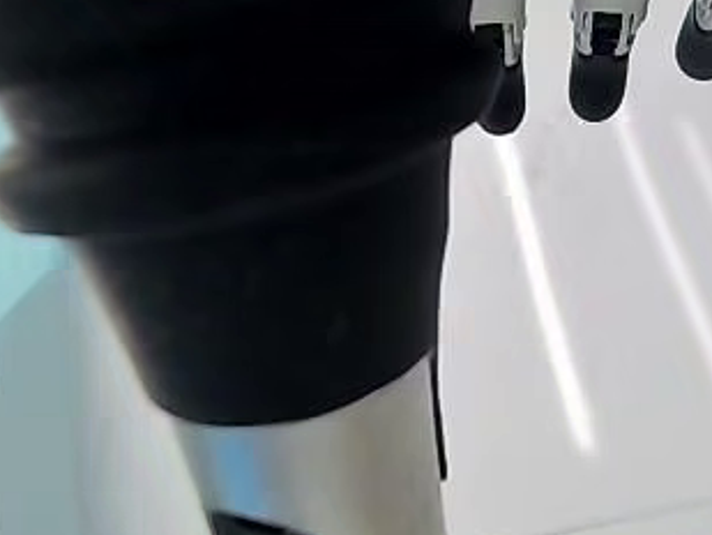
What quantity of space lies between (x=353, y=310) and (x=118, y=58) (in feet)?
0.077

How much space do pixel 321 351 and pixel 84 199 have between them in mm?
20

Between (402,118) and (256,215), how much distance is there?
0.016 metres

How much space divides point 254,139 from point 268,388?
0.073 feet

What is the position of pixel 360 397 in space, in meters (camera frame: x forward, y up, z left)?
(0.060, -0.011, -0.001)

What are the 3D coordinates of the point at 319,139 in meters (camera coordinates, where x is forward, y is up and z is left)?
(0.043, 0.008, 0.002)

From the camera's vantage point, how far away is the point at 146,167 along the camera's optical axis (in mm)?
44

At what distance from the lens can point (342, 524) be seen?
0.061m

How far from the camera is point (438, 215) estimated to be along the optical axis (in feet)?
0.209

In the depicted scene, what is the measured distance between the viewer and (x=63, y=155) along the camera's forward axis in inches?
1.96

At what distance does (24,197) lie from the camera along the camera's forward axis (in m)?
0.055

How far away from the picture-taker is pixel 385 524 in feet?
0.215

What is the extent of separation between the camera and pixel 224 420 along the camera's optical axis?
0.057 meters

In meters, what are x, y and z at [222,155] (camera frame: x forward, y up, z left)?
(0.039, 0.006, 0.007)

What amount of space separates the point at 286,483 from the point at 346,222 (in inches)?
1.00

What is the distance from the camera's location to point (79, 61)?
4.6 centimetres

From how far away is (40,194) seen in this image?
53 mm
